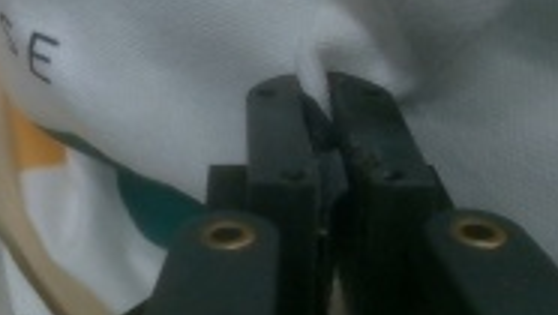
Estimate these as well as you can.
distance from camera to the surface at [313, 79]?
10.8 cm.
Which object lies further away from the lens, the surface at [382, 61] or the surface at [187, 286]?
The surface at [382, 61].
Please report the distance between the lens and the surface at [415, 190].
7.7 cm.
